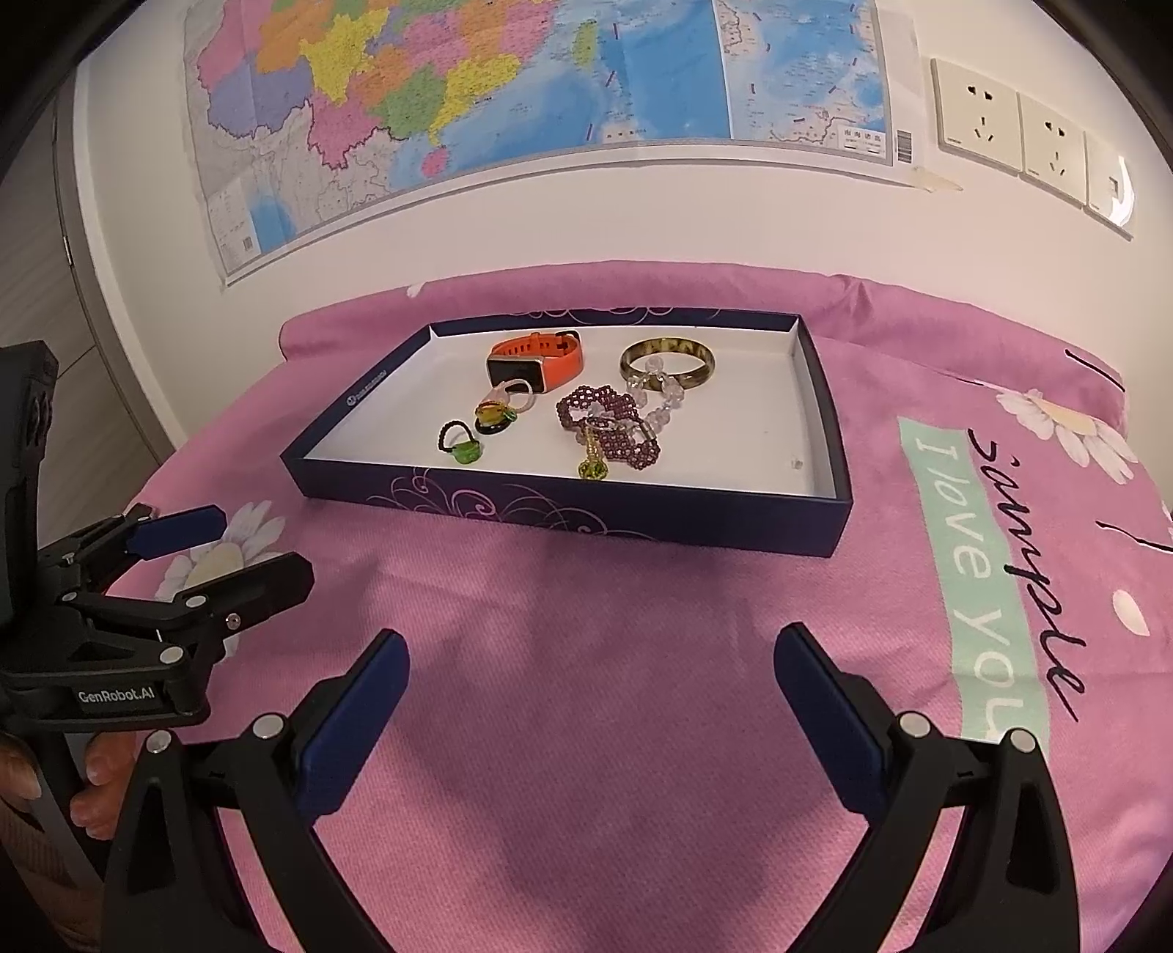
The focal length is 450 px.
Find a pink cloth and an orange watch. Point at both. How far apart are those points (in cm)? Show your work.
Pink cloth: at (592, 769), depth ≈ 12.1 cm
Orange watch: at (543, 362), depth ≈ 26.7 cm
Gap in the image plane ≈ 17.2 cm
Depth gap = 26.7 − 12.1 = 14.6 cm
Distance = √(gap in the image plane² + depth gap²) = √(17.2² + 14.6²) = 22.6 cm
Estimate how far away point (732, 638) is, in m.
0.147
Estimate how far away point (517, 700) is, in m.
0.141
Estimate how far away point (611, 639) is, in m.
0.154
